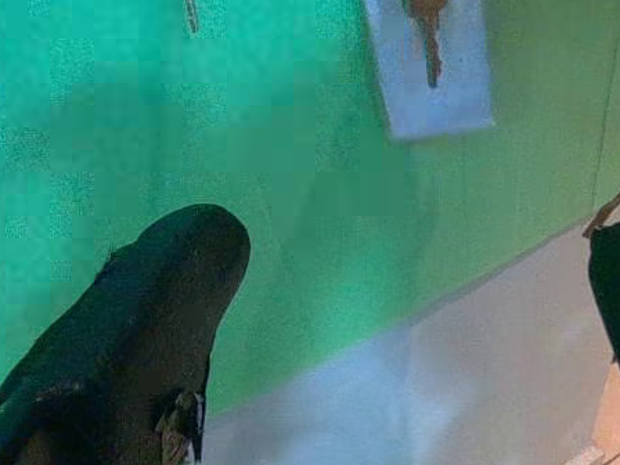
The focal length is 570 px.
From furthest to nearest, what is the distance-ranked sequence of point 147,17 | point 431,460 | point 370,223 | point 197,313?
point 431,460 → point 370,223 → point 147,17 → point 197,313

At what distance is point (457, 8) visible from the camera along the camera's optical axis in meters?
0.252

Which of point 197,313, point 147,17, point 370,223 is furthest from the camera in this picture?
point 370,223

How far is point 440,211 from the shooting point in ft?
1.096

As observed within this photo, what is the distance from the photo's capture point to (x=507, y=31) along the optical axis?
0.897 feet

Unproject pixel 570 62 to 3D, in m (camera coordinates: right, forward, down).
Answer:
(0.152, 0.310, -0.099)

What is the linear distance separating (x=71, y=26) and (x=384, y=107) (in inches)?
5.47

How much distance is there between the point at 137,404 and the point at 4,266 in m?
0.195

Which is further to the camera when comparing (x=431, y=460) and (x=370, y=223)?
(x=431, y=460)

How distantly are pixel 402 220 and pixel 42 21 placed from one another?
20.4cm

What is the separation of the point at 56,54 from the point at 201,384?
15.6 cm

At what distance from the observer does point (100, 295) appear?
0.073m

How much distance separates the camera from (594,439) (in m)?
0.780

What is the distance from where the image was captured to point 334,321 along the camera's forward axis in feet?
1.146

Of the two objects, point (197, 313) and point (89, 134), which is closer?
point (197, 313)

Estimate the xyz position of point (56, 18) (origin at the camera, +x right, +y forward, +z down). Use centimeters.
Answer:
(-8.4, 19.1, -7.1)

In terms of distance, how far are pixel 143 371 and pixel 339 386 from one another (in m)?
0.343

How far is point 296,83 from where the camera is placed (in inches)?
9.56

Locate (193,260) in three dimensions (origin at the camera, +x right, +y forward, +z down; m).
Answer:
(-0.016, 0.083, 0.004)

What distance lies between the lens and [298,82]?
0.796ft

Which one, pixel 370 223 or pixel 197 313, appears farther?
pixel 370 223

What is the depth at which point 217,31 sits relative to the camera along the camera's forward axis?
0.215 metres

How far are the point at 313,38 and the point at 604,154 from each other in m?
0.261
